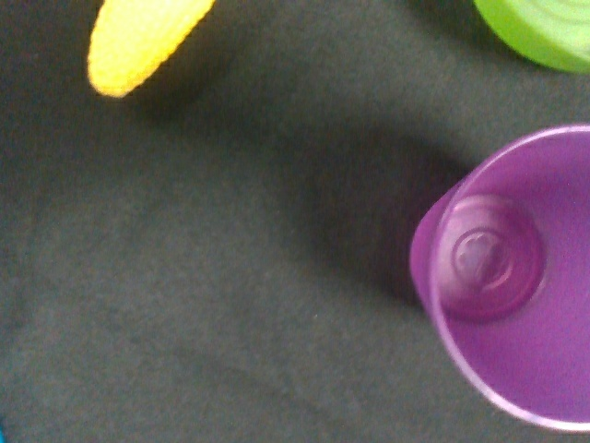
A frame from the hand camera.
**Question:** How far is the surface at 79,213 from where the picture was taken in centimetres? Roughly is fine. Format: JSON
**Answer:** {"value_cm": 23}

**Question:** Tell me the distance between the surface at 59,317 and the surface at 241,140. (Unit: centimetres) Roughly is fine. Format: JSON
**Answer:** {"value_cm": 10}

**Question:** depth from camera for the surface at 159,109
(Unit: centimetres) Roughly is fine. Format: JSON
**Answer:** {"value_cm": 23}

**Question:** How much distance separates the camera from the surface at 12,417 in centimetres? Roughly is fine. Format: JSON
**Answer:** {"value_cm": 23}

